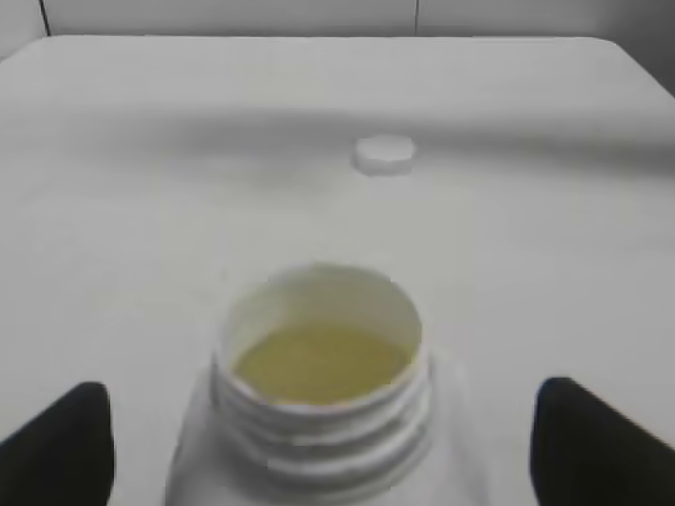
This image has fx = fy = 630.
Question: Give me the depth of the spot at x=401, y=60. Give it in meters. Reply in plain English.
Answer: The spot at x=401, y=60 appears at a camera distance of 0.529 meters.

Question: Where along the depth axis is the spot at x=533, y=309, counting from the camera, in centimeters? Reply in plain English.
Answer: The spot at x=533, y=309 is at a depth of 29.3 centimeters.

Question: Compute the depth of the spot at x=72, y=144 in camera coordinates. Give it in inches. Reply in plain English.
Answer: From the viewpoint of this photo, the spot at x=72, y=144 is 15.4 inches away.

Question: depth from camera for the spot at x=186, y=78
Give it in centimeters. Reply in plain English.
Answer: From the lens, the spot at x=186, y=78 is about 48.0 centimeters away.

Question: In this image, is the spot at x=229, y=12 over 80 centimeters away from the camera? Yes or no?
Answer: no

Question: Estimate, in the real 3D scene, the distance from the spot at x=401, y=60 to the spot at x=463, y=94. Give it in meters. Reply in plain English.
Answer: The spot at x=401, y=60 and the spot at x=463, y=94 sit about 0.073 meters from each other.

